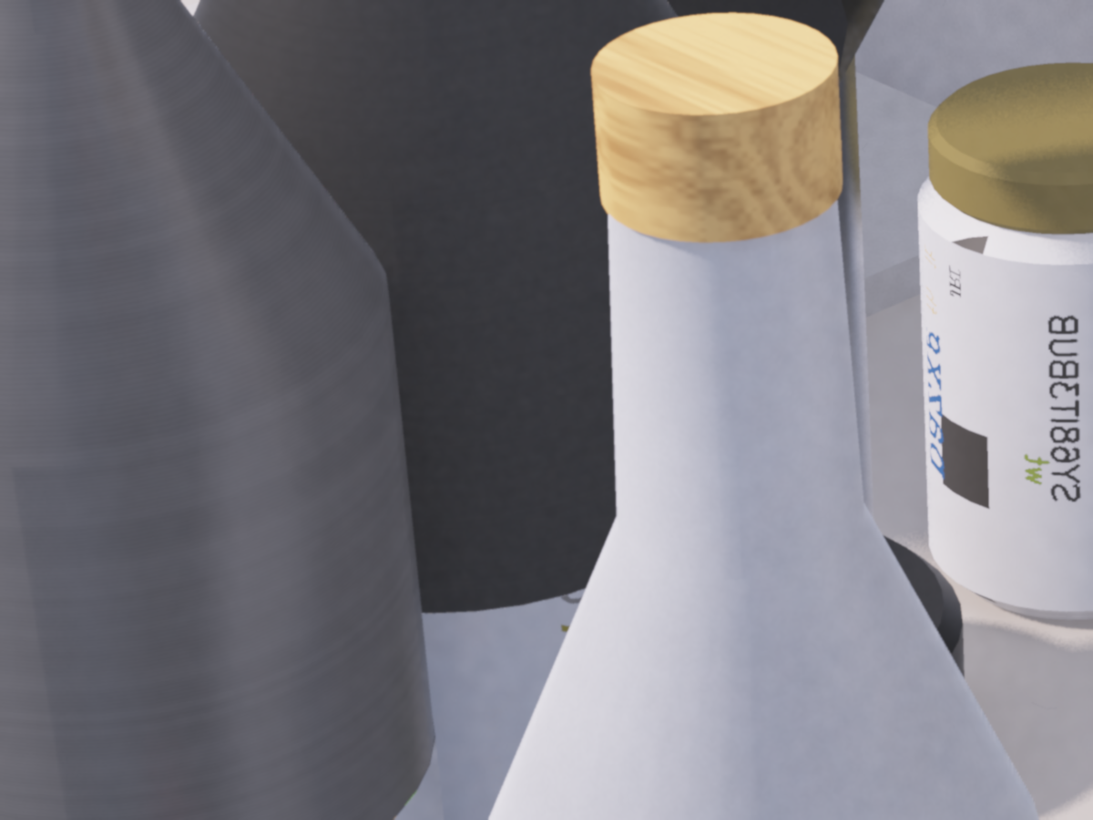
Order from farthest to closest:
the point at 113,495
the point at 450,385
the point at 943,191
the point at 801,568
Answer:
1. the point at 943,191
2. the point at 450,385
3. the point at 113,495
4. the point at 801,568

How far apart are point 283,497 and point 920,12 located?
0.610 meters

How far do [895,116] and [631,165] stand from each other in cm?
67.9

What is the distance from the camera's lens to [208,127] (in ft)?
1.877

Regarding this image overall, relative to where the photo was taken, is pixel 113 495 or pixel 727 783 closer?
pixel 727 783

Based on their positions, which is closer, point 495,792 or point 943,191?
point 495,792

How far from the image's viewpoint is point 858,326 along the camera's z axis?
0.846 m

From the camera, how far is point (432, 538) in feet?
2.171

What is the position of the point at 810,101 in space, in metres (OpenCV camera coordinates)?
(0.032, -0.037, 0.488)

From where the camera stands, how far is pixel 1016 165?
0.891 m

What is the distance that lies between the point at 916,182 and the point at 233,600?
22.51 inches

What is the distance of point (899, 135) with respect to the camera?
115.2cm

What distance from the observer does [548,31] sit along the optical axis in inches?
25.06

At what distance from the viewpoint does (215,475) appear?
569mm

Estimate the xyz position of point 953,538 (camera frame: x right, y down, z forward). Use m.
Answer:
(0.094, 0.030, 0.945)

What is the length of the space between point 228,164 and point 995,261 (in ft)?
1.165

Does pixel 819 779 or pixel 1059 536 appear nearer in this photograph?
pixel 819 779

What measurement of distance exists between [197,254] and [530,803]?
9.2 centimetres

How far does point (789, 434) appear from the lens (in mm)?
506

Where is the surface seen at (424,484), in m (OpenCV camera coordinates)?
(-0.020, 0.012, 0.657)

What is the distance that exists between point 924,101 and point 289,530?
617 mm

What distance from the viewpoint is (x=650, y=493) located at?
513 millimetres

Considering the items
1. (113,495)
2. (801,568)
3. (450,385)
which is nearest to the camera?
(801,568)
